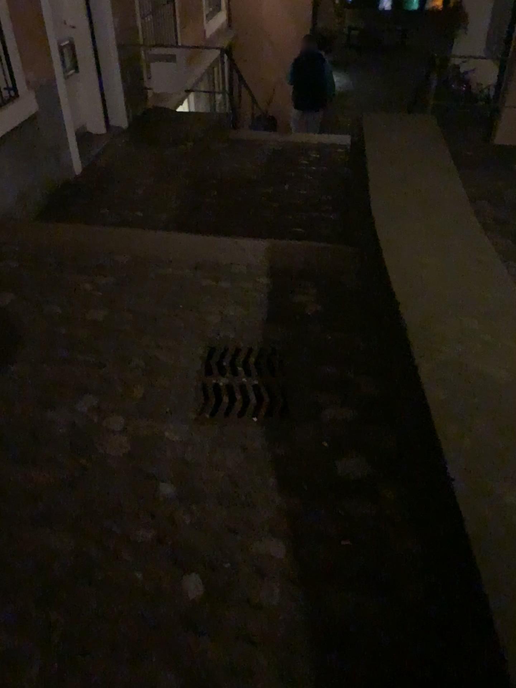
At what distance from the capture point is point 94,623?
5.09 ft

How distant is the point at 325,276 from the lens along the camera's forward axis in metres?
3.00

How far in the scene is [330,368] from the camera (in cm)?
243

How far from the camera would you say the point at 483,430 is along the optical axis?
5.39ft

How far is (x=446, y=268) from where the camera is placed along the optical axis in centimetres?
236

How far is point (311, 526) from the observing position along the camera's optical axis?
1.78 meters

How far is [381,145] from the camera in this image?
3521 mm

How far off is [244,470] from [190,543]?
0.33 meters

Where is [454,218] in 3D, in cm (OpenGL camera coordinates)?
(93, 56, -269)

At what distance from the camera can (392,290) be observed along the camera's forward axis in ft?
7.60

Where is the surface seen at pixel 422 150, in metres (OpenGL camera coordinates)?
(0.97, 1.09, -3.35)

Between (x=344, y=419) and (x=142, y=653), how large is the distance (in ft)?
3.49

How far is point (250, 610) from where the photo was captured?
1554mm

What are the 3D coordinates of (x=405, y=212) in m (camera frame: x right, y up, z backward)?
(0.72, 0.60, -2.75)
